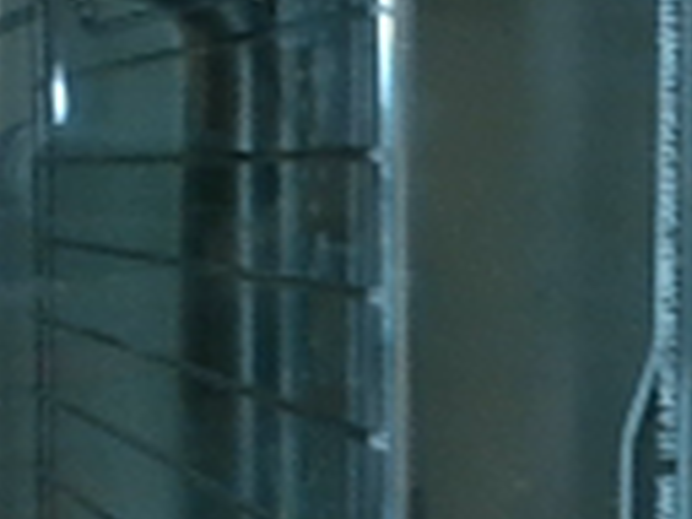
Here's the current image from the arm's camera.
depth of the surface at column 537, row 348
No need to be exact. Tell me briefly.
Approximately 226 millimetres.
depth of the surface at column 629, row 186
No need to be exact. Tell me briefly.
Approximately 225 millimetres.
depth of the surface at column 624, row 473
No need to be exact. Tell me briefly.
Approximately 226 millimetres.
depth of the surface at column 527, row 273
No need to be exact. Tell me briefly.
Approximately 226 millimetres.
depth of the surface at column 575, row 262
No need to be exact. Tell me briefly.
Approximately 226 millimetres.
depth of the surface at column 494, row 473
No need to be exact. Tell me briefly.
Approximately 225 millimetres.
